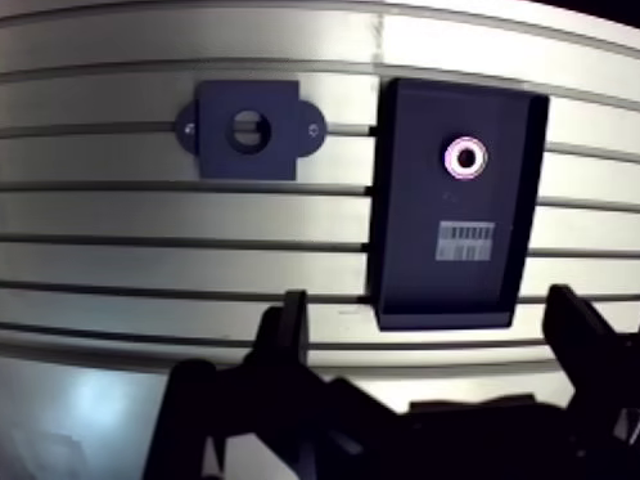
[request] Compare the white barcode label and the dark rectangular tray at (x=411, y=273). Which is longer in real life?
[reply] dark rectangular tray
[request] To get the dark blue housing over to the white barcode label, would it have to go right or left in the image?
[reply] right
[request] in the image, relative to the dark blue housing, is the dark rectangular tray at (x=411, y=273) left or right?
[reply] right
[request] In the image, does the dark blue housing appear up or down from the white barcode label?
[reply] up
